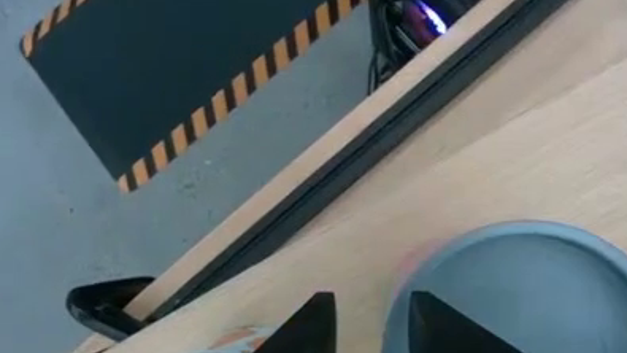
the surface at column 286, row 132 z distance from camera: 1.20 m
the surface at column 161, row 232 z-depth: 1.21 m
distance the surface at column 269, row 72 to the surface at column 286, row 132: 0.14 m
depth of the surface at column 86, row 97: 1.28 m
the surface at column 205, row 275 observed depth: 0.35 m
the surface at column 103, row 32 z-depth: 1.29 m
